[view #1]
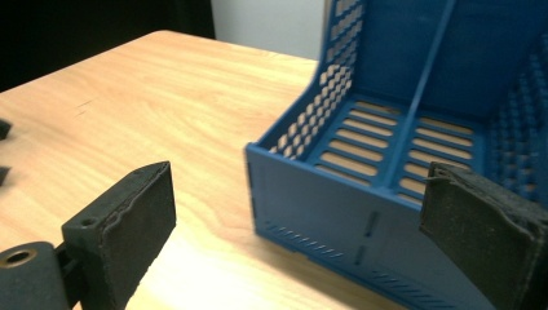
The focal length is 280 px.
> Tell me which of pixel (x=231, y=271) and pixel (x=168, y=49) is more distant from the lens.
pixel (x=168, y=49)
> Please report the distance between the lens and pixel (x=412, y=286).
175 millimeters
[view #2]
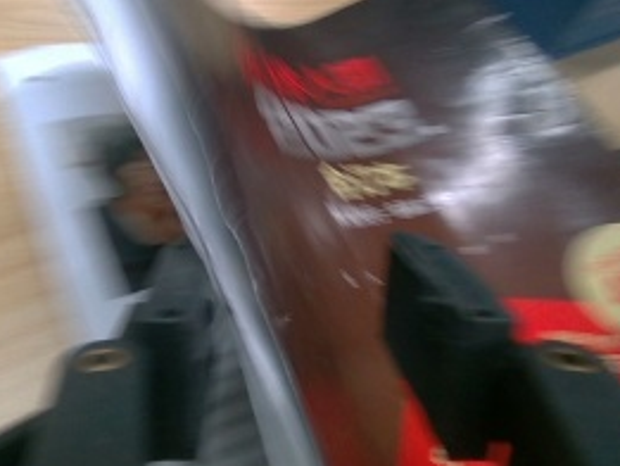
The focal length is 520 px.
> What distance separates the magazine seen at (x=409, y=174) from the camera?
196 millimeters
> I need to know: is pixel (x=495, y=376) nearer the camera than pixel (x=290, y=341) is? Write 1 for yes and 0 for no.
1
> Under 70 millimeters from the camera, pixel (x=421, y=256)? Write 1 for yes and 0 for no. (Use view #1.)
0
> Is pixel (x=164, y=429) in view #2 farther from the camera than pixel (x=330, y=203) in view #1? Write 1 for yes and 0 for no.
0
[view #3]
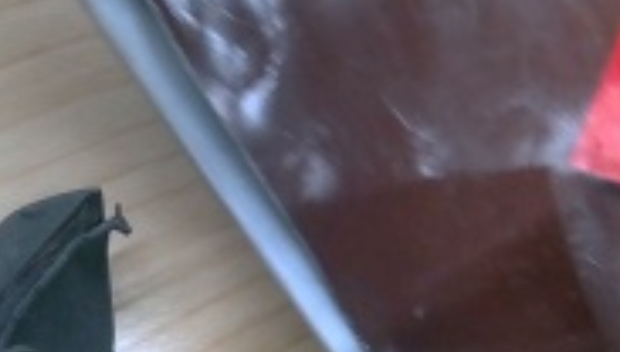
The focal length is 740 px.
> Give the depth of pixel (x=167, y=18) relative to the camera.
85 millimeters
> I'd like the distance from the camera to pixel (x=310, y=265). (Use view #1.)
214 millimeters
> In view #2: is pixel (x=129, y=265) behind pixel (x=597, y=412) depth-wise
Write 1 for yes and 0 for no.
1
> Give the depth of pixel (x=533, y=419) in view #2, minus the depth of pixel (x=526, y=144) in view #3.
-44 millimeters
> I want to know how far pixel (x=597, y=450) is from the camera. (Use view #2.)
55 millimeters
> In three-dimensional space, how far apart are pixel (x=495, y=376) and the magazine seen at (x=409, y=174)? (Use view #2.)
129 millimeters
